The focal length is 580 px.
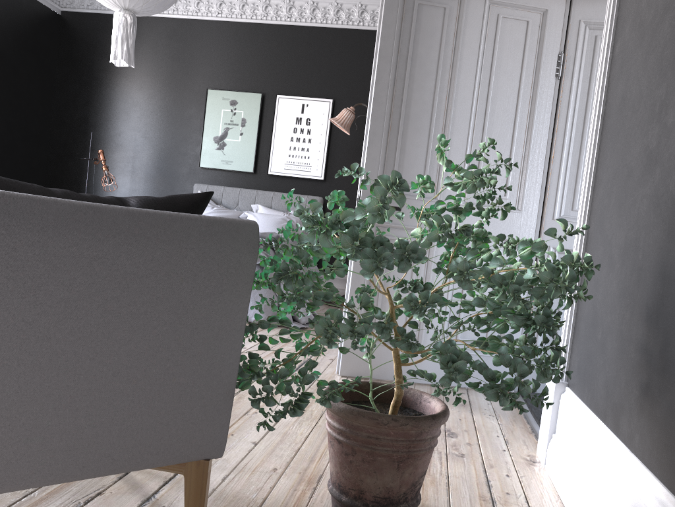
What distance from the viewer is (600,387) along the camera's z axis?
6.07ft

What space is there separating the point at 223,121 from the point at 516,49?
17.3ft

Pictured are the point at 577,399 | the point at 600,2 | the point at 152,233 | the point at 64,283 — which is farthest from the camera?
the point at 600,2

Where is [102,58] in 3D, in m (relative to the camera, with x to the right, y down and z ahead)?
(-3.30, -2.90, 8.22)

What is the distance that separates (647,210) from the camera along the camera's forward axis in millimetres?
1630

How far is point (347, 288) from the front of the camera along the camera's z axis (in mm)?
3364

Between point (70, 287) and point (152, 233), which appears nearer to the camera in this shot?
point (70, 287)

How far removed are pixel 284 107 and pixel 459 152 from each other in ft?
15.9

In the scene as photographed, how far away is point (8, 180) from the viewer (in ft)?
3.71

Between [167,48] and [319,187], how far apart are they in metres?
2.89

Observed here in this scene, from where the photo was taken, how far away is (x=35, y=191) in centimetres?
115

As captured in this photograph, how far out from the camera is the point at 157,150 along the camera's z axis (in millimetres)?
8122

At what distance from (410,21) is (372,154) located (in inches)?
30.7

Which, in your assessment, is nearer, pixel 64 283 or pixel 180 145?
pixel 64 283

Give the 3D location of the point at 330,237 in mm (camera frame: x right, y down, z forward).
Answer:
(-14, -55, 1146)

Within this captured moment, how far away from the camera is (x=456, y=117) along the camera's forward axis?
11.0 feet

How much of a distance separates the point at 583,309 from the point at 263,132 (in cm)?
632

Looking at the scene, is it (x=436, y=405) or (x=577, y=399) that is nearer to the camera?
(x=436, y=405)

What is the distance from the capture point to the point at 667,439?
4.33 feet

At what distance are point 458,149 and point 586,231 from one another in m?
1.25

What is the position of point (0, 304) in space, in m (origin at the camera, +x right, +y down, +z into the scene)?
(-0.55, 0.06, 0.96)

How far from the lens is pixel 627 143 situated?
6.21ft

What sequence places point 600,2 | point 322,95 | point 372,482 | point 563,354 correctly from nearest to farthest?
point 372,482
point 563,354
point 600,2
point 322,95
